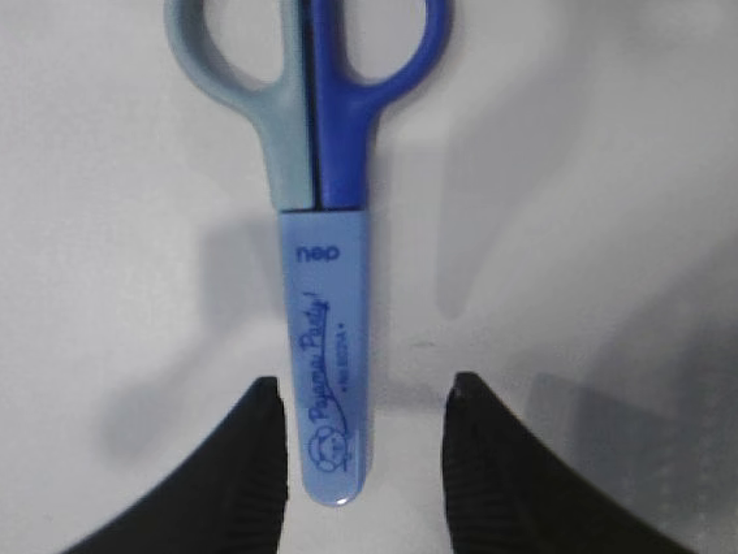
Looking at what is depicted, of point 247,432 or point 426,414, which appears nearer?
point 247,432

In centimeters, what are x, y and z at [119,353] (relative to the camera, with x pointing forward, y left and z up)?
(14.3, 5.6, -1.7)

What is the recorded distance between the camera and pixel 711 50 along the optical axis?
12.4 cm

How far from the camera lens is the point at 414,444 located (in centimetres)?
14.8

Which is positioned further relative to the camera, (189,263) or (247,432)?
(189,263)

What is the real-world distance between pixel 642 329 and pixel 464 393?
55 mm

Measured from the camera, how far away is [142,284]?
0.456 ft

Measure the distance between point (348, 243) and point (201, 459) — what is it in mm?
57

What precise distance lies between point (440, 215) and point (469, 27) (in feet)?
0.122

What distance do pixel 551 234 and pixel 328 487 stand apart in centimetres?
7.5

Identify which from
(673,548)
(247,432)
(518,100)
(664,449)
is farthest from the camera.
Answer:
(664,449)

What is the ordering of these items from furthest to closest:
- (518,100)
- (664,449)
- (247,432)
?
(664,449)
(518,100)
(247,432)

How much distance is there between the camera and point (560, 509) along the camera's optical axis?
76 millimetres

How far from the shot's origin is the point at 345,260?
0.132 metres

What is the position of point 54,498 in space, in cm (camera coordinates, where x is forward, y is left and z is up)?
(15.4, 7.4, -5.2)

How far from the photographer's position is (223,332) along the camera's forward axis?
0.465ft

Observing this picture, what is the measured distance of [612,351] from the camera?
14.1cm

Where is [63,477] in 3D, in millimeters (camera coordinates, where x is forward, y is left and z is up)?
(152, 72, -47)

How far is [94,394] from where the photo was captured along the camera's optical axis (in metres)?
0.146

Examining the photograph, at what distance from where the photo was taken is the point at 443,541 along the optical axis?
6.10 inches

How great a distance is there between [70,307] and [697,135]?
13.6cm

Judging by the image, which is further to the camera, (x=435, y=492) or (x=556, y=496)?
(x=435, y=492)
